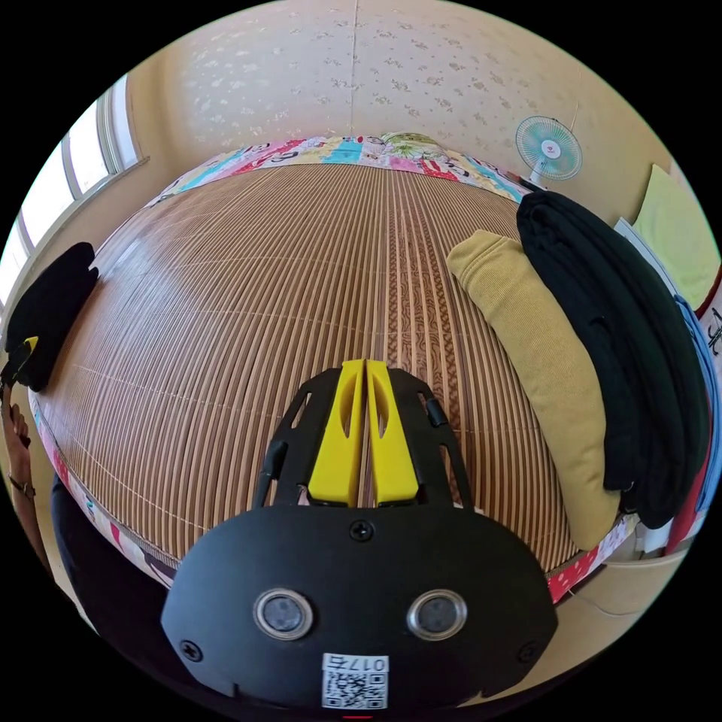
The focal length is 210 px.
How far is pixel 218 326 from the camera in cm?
18.6

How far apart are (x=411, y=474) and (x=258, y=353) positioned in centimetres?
16.7

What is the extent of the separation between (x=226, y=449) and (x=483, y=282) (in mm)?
285

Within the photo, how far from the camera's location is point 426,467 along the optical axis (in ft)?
0.214

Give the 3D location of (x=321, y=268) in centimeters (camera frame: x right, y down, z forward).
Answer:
(-5.0, -12.0, 23.5)

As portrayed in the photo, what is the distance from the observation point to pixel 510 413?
16.3cm

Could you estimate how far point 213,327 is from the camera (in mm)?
186

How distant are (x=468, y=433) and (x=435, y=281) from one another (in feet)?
0.572

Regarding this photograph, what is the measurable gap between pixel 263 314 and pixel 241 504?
0.568ft

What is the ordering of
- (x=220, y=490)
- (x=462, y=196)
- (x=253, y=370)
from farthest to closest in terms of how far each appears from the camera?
(x=462, y=196)
(x=253, y=370)
(x=220, y=490)

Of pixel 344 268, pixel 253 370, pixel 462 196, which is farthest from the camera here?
pixel 462 196

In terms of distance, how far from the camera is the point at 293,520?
0.045 metres

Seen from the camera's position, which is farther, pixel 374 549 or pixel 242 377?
pixel 242 377

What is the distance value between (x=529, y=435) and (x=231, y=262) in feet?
1.316

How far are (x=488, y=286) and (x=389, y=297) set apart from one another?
10.6 centimetres

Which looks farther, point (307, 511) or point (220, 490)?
point (220, 490)

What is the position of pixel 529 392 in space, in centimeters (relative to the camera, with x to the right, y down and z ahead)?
(15.9, 2.4, 16.4)

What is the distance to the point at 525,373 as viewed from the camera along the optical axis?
0.166 metres

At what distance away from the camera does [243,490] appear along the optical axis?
0.416 feet

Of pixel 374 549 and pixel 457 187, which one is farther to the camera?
pixel 457 187

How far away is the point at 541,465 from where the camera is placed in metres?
0.139

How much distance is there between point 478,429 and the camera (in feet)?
0.519

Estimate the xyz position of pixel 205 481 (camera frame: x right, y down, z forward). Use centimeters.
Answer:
(-12.3, 8.9, 12.4)
